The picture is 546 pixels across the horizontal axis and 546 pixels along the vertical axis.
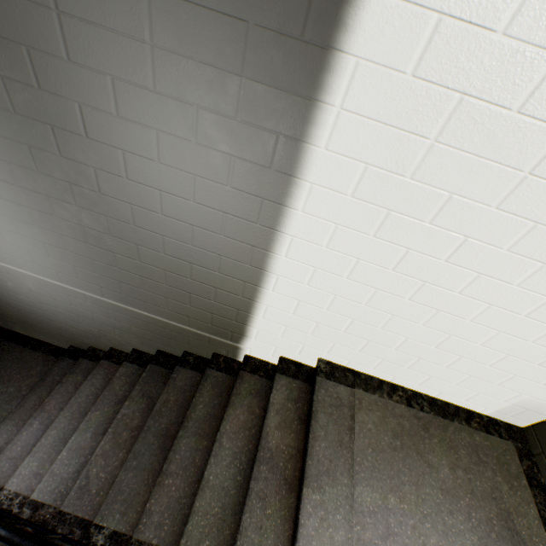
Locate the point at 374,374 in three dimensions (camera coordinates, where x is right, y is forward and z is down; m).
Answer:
(0.86, 2.30, 0.85)

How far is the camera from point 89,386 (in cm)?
285

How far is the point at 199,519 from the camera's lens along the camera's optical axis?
1721 millimetres

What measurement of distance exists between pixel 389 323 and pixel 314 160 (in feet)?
3.97

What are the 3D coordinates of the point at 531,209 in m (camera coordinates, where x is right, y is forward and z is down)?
(1.12, 1.18, -0.28)

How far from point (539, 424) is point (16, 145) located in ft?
13.7

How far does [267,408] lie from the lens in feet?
6.94

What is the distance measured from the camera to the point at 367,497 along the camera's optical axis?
171 cm

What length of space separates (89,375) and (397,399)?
10.1 ft

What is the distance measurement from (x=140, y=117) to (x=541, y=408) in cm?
332

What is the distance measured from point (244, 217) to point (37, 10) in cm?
118

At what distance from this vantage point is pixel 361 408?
2102mm

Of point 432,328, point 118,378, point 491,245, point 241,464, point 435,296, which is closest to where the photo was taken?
point 491,245

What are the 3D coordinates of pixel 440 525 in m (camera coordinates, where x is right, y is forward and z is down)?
(1.05, 1.70, 1.58)

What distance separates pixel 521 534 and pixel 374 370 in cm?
128

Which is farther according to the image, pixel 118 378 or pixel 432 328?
pixel 118 378

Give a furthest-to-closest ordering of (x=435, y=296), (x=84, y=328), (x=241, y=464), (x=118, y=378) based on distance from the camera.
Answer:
1. (x=84, y=328)
2. (x=118, y=378)
3. (x=241, y=464)
4. (x=435, y=296)

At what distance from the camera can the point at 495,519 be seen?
1798 millimetres

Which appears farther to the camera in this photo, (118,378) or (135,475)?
(118,378)

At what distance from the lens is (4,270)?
2.57m

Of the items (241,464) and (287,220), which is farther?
(241,464)

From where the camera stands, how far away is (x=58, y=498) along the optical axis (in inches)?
83.7

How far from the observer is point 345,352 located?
7.22 ft
